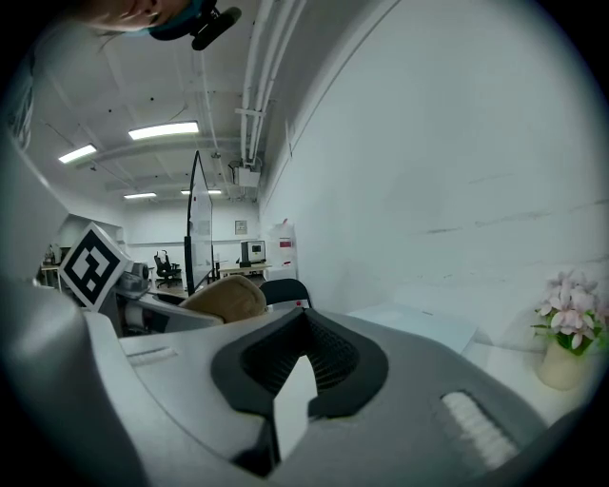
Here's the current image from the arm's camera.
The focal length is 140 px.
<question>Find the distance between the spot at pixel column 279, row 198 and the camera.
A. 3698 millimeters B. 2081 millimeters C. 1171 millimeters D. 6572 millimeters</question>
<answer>B</answer>
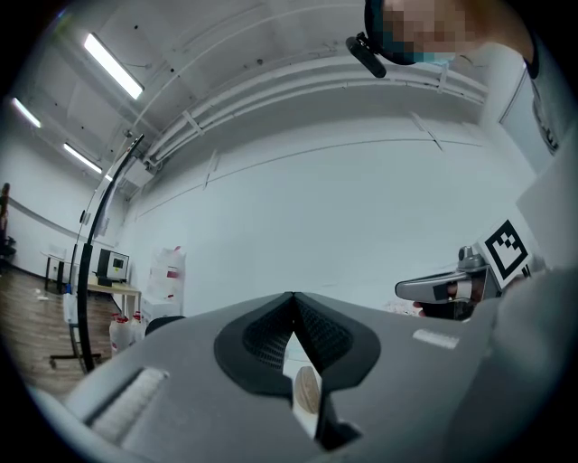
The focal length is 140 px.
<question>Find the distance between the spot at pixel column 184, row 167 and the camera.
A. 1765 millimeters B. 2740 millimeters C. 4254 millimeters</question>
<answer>A</answer>
